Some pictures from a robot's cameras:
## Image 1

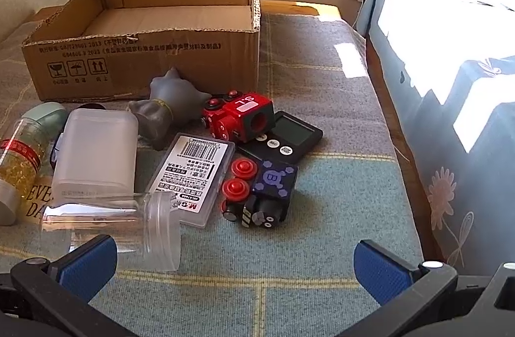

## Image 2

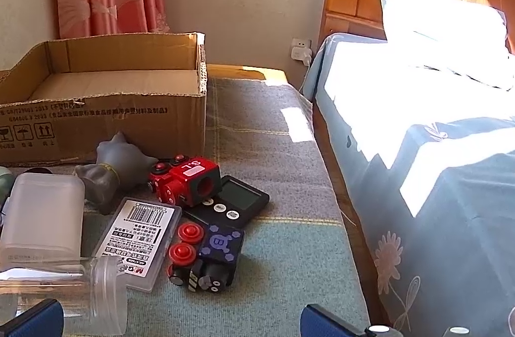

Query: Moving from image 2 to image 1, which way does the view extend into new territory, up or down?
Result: down
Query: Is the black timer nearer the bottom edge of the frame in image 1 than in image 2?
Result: no
